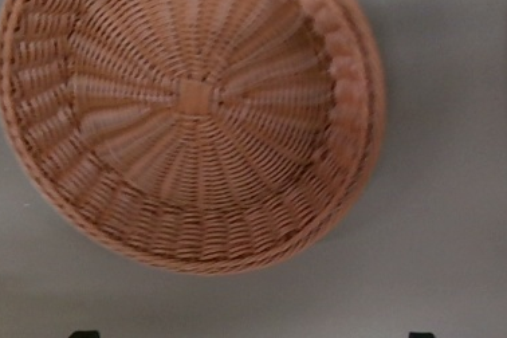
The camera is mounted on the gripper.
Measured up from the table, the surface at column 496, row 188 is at 0 millimeters.
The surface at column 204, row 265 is 53 millimeters above the table.
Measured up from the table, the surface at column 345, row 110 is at 32 millimeters.
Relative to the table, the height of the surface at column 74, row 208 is 50 millimeters.
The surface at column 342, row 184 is 50 millimeters above the table.
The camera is 423 millimeters above the table.
